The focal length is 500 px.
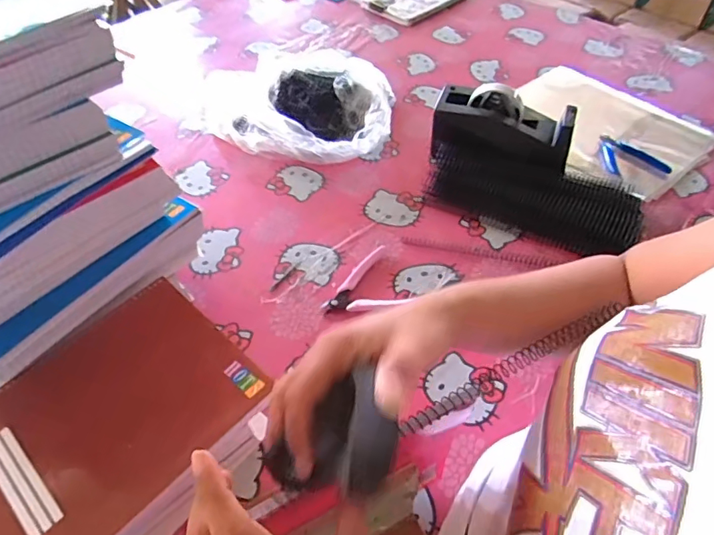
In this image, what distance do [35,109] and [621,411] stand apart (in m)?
0.441

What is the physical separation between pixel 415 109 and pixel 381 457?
76.1 cm

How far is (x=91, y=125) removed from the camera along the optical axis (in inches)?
16.44

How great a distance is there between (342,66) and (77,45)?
1.890 ft

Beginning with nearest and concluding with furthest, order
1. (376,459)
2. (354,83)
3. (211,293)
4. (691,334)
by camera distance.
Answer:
(376,459) < (691,334) < (211,293) < (354,83)

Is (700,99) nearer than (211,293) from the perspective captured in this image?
No

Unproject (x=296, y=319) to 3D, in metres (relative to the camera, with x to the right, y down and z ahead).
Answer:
(-0.074, 0.064, 0.608)

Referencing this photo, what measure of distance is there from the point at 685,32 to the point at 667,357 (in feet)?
7.151

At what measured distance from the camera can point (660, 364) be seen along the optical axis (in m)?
0.250

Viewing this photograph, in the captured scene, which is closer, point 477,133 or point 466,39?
point 477,133

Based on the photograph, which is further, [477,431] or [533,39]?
[533,39]

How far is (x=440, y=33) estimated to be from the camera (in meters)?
1.048

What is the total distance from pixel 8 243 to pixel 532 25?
1.056m

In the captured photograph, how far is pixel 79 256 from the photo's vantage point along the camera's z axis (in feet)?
1.593

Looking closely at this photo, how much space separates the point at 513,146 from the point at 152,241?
502mm

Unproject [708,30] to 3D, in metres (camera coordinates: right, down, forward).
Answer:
(1.274, -0.860, 1.797)

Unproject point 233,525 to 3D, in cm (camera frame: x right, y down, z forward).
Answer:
(-5.7, 12.0, 23.0)

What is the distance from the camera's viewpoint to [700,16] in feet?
6.052

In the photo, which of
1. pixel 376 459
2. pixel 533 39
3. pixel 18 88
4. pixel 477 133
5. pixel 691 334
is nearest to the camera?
pixel 376 459

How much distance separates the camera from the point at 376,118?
2.598 ft

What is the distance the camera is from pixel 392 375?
9.39 inches

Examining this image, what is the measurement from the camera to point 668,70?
36.69 inches

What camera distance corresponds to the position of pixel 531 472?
0.928ft
